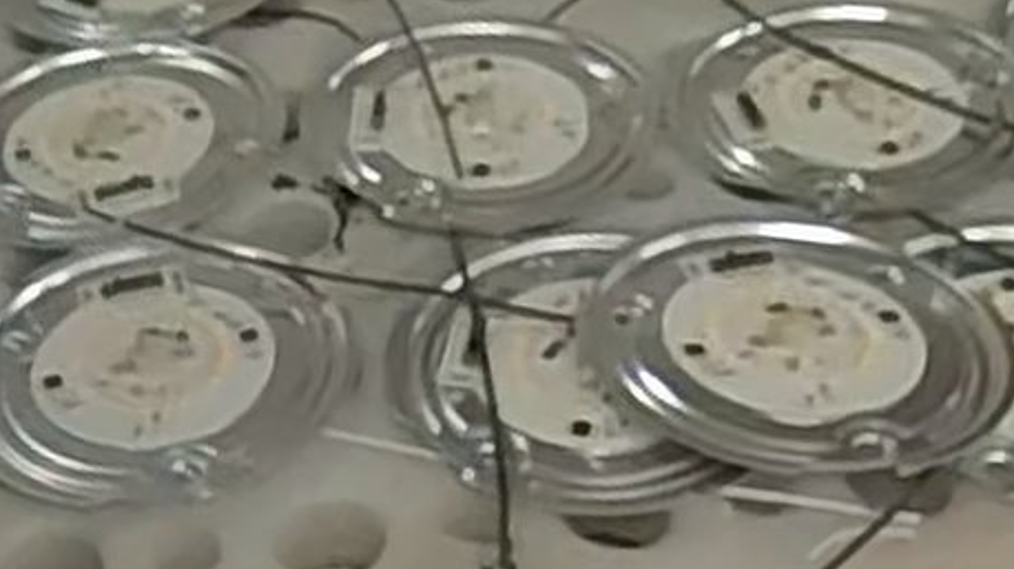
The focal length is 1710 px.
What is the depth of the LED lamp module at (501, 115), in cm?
51.9
